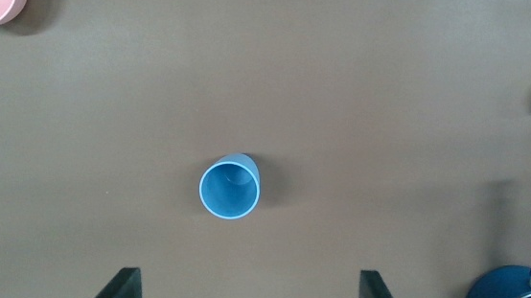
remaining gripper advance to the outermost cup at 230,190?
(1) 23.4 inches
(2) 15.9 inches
2
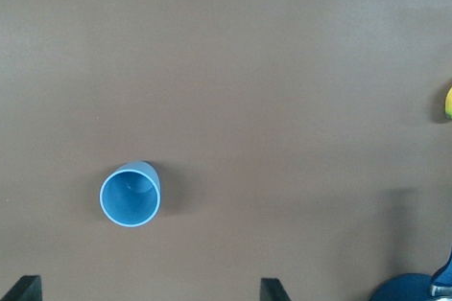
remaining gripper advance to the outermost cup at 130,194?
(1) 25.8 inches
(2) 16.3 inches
2
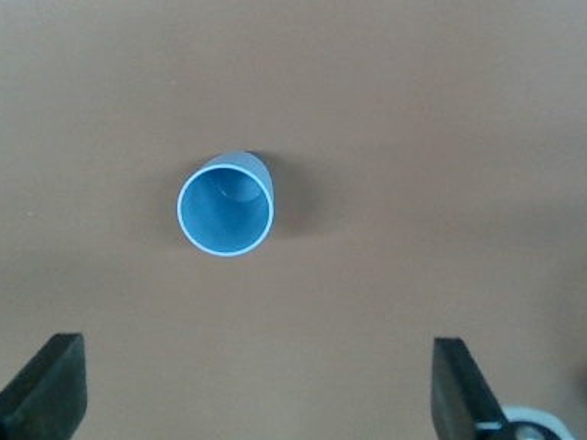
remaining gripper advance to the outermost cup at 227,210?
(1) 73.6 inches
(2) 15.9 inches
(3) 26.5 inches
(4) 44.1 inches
2
